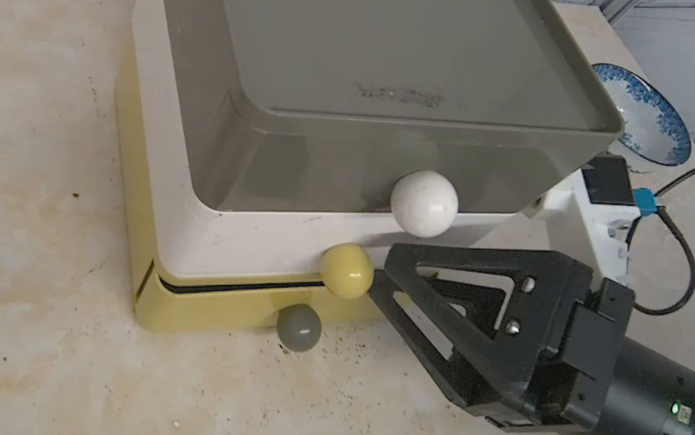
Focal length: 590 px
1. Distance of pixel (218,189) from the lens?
259 millimeters.
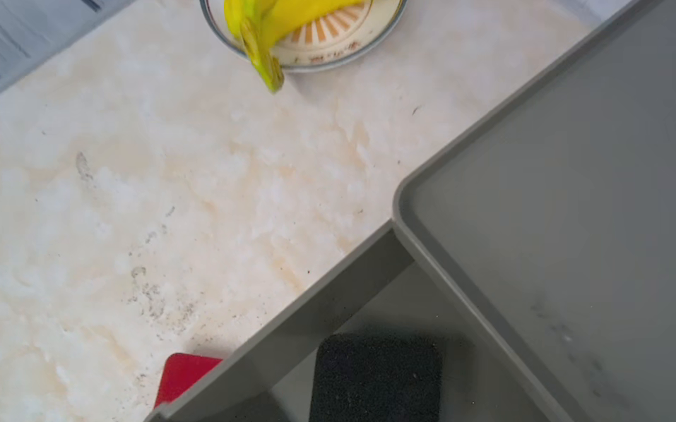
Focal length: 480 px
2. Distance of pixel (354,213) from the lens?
408 millimeters.
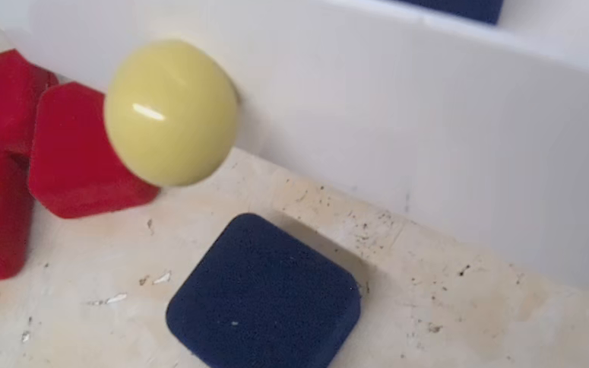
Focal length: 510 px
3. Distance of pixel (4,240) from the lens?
217 millimeters.
